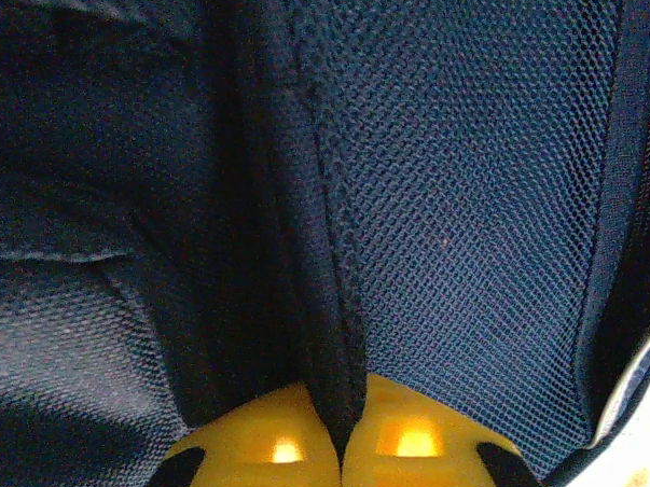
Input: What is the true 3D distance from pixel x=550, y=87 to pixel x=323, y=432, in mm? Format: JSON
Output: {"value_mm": 95}
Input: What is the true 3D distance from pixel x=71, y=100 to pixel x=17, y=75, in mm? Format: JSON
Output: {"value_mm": 8}
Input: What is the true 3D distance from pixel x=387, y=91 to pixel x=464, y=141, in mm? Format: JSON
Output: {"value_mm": 24}
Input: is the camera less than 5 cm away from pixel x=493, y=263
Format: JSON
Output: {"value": false}
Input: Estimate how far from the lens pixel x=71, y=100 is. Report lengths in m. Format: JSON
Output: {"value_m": 0.074}
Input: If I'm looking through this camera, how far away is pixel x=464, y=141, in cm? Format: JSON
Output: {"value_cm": 9.9}
